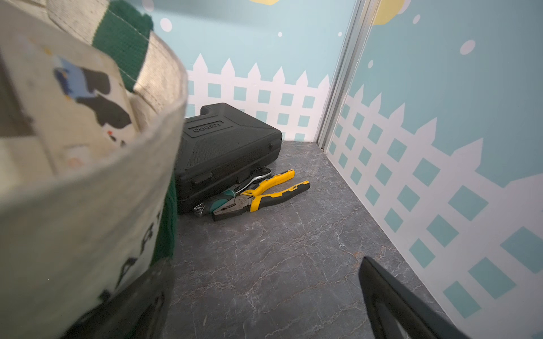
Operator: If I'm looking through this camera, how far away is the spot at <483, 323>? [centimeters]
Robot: 22.0 cm.
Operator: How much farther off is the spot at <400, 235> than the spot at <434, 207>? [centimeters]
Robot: 5.4 cm.
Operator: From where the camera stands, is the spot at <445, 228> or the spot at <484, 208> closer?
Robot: The spot at <484, 208>.
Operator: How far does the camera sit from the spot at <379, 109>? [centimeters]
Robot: 37.2 cm.
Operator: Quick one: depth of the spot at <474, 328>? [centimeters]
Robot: 22.9 cm.
